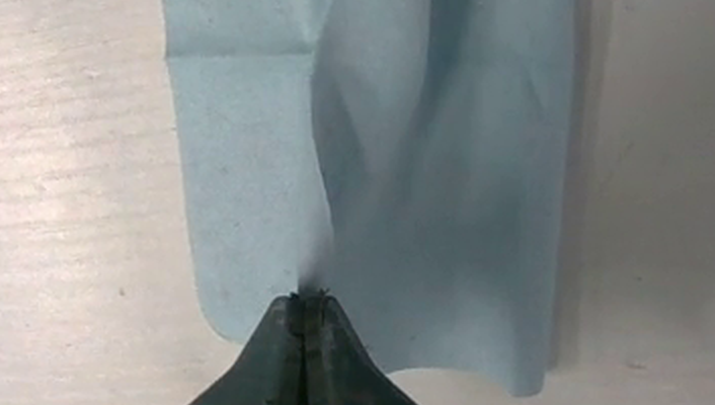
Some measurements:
Operator: What's the 3D distance the cloth located at column 375, row 3 to the surface at column 349, row 385?
Robot: ~7.5 centimeters
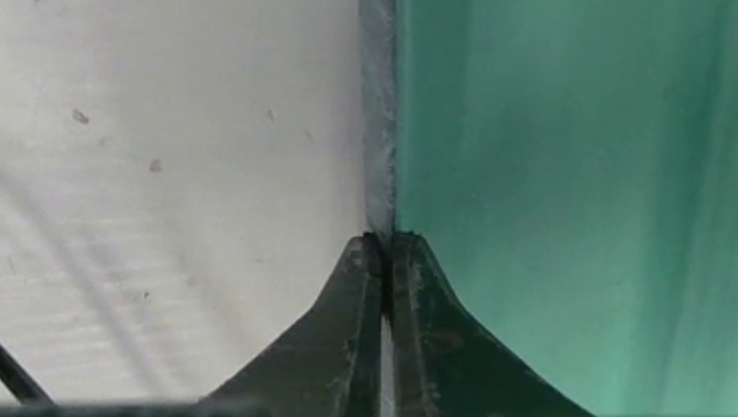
Operator: What's the 3D distance the surface at column 370, row 305 to the surface at column 361, row 5?
Robot: ~6.5 centimeters
